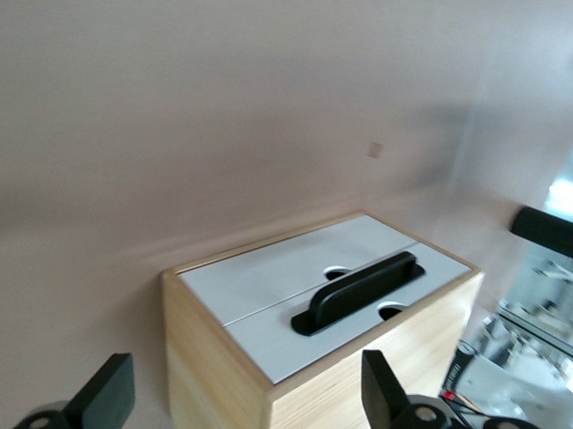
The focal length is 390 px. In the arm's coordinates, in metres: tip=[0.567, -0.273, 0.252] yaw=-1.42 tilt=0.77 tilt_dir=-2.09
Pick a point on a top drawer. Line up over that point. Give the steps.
Top drawer: pixel (300, 343)
Spot straight below the gripper: (82, 167)
Gap right in the image ≈ 0.106 m
Gap up in the image ≈ -0.145 m
Image right, in the arm's axes = (cos(yaw), sin(yaw)) = (cos(-1.42), sin(-1.42)) = (0.150, -0.989)
Image up, in the arm's axes = (-sin(yaw), cos(yaw)) = (0.989, 0.150)
Move = gap right × image right + gap up × image up = 0.106 × (0.150, -0.989) + (-0.145) × (0.989, 0.150) = (-0.128, -0.127) m
New position = tip + move = (0.567, -0.273) + (-0.128, -0.127) = (0.439, -0.400) m
Length of the move = √((-0.128)² + (-0.127)²) = 0.180 m
Lined up before moving (within 0.02 m)? 0.180 ≥ 0.02, so no
